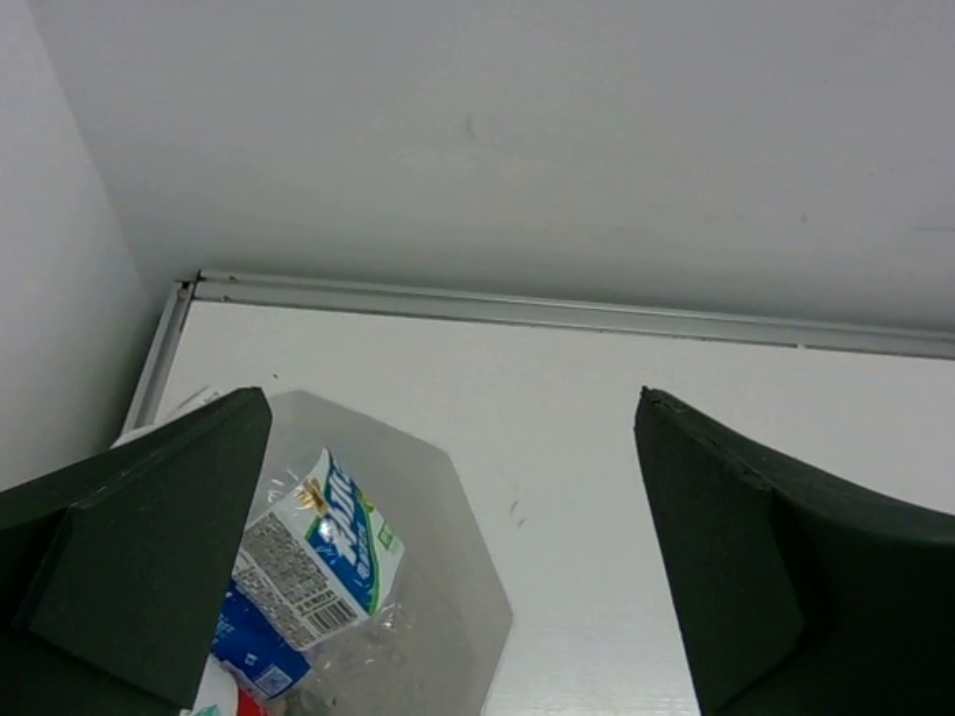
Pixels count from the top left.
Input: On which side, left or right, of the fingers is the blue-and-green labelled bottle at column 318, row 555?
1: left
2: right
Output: 1
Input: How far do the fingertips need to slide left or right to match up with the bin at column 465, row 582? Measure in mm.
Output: 3mm right
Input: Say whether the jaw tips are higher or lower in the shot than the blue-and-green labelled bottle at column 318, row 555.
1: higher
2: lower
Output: 1
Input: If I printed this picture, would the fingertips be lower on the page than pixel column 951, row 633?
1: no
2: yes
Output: 1
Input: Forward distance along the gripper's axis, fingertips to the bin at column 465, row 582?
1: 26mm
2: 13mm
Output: 1
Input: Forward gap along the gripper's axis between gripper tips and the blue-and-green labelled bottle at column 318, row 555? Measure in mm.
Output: 25mm
